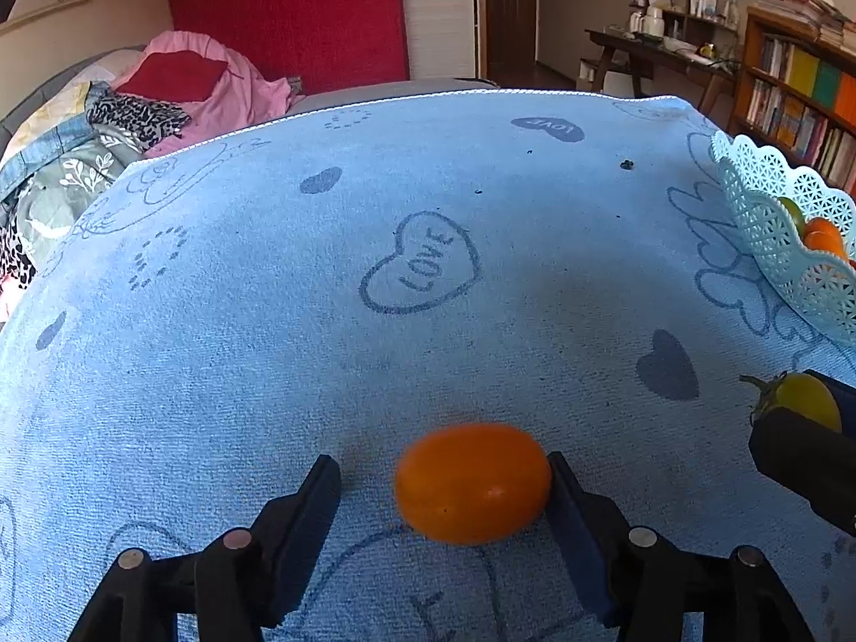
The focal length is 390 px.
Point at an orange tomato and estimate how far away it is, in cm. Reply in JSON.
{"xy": [466, 484], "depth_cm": 9.5}
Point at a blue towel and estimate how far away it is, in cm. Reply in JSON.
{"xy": [349, 282], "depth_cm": 18.5}
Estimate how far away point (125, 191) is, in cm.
30.2
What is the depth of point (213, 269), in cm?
19.7
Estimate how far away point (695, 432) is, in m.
0.129
